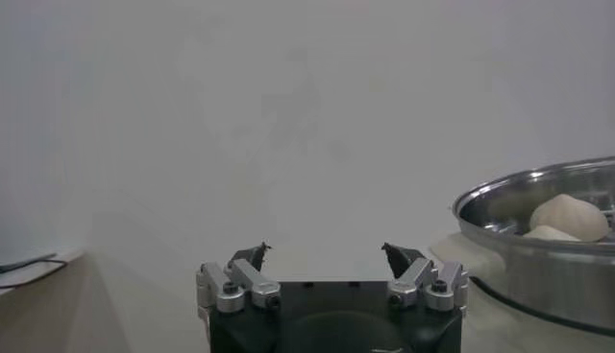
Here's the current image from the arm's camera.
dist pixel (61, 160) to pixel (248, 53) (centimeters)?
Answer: The distance is about 41.9 centimeters.
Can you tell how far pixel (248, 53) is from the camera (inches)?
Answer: It's roughly 23.6 inches from the lens.
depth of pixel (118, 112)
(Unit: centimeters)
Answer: Estimated at 60.1 centimeters.
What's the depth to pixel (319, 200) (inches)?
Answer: It's 25.8 inches away.
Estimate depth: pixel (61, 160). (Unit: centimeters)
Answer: It's about 61.0 centimeters away.
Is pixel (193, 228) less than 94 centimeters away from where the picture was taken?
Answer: yes
